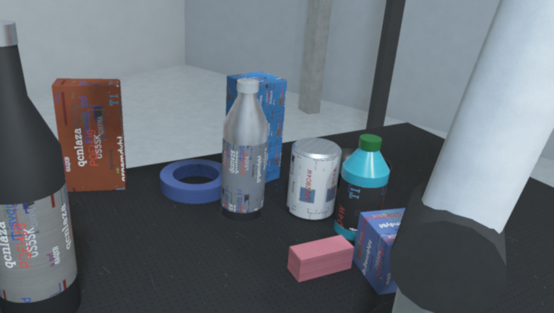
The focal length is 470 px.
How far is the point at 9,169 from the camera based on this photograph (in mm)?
397

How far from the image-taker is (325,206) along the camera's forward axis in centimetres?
69.8

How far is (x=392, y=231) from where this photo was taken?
22.00 inches

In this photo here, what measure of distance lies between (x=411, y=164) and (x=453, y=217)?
0.585m

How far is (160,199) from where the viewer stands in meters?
0.731

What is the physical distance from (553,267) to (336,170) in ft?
1.068

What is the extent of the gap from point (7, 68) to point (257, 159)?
1.125 feet

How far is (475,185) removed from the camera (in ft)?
1.152

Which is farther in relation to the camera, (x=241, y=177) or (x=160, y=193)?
(x=160, y=193)

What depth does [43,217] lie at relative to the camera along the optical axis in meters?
0.429

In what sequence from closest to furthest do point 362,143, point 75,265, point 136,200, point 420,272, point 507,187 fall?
point 507,187
point 420,272
point 75,265
point 362,143
point 136,200

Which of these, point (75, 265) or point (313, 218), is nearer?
point (75, 265)

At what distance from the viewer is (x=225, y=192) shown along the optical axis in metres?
0.684

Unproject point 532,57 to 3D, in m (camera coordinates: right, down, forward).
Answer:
(0.168, -0.066, 0.307)

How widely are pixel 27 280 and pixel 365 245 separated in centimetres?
37.8

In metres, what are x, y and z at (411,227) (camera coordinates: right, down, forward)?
(0.107, 0.057, 0.368)

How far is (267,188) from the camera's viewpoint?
0.791 meters
